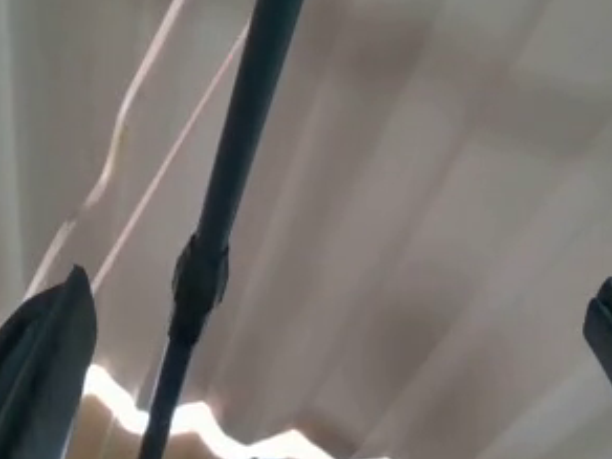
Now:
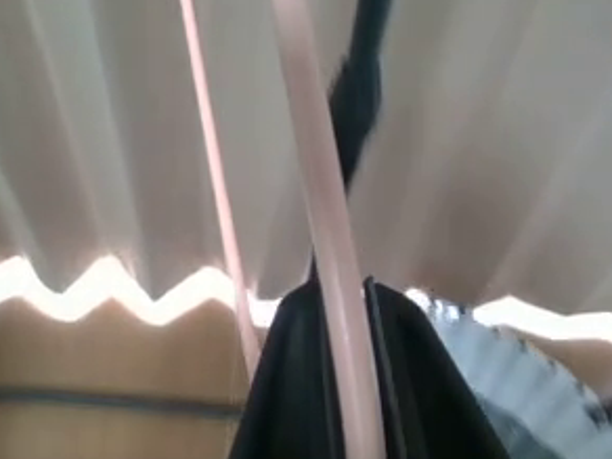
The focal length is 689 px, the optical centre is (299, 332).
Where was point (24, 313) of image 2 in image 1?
out of view
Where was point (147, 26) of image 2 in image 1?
[74, 129]
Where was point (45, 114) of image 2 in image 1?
out of view
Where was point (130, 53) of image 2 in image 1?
[53, 148]
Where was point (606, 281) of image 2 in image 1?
out of view
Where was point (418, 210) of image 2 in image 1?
[311, 358]
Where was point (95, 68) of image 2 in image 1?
[14, 152]
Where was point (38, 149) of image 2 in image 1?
out of view
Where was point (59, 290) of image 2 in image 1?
out of view
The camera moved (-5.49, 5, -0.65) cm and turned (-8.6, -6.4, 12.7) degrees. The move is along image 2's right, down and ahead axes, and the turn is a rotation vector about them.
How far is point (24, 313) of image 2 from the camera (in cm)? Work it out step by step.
Same point in image 1: out of view, so can't triangulate
Depth ≈ 111.7 cm
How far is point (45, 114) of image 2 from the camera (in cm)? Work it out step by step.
Same point in image 1: out of view, so can't triangulate
Depth ≈ 84.4 cm
